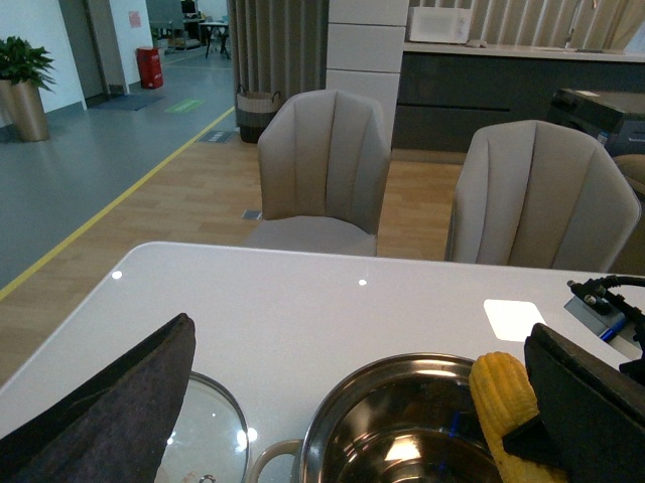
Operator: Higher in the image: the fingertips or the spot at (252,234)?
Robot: the spot at (252,234)
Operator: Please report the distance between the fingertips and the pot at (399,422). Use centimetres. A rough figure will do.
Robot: 32
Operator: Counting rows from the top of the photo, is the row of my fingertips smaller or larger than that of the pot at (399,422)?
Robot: smaller
